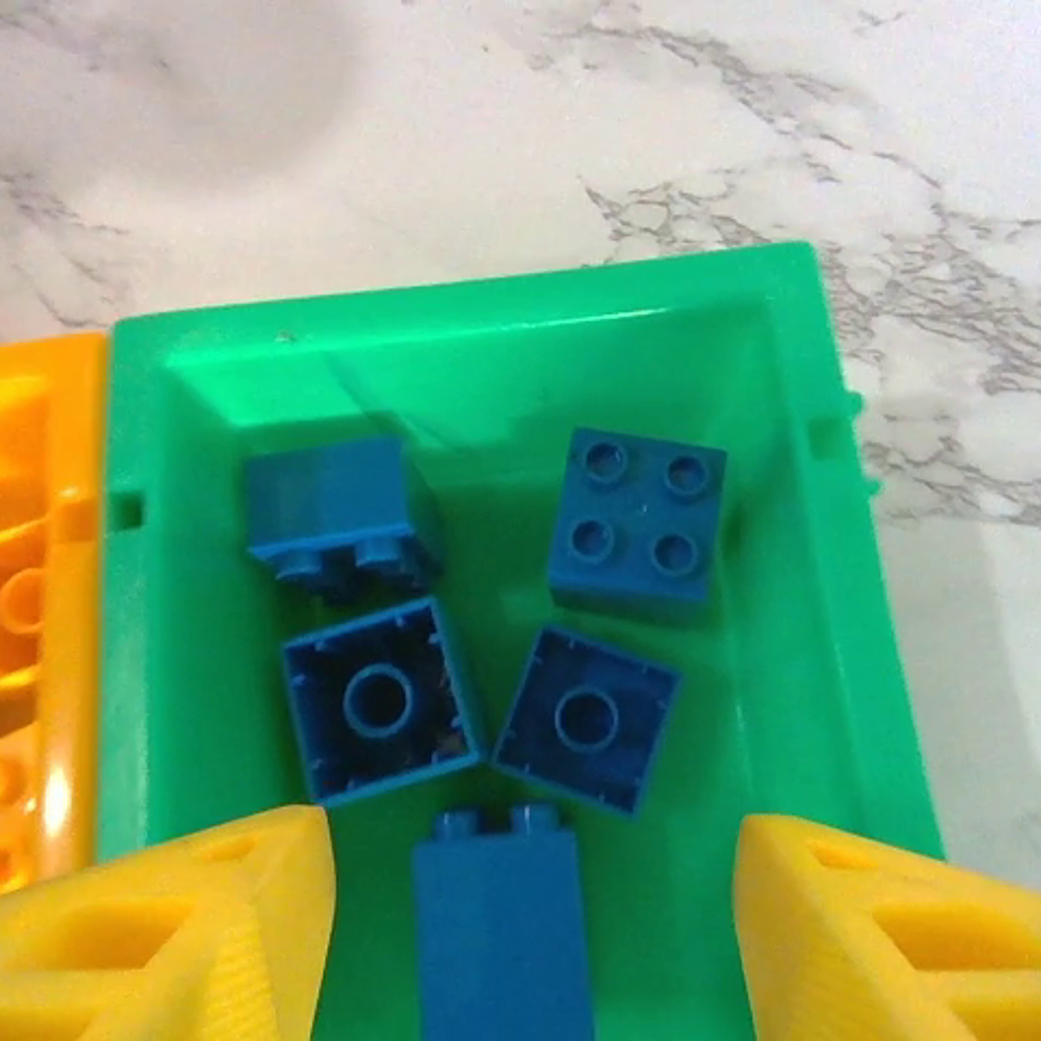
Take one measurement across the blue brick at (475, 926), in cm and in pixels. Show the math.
True size ~ 3.1 cm
Endpoints: (416, 931), (585, 919)
Apparent size = sqrt((585 - 416)**2 + (931 - 919)**2) = 169 px
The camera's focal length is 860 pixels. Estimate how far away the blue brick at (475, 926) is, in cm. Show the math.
Distance from the camera = focal length * true size / apparent size = 860 * 3.1 / 169 = 15.8 cm
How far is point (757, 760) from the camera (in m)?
0.181
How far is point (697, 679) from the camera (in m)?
0.198
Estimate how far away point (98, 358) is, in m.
0.146
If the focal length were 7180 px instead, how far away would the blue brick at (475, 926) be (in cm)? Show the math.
Distance from the camera = focal length * true size / apparent size = 7180 * 3.1 / 169 = 131.7 cm
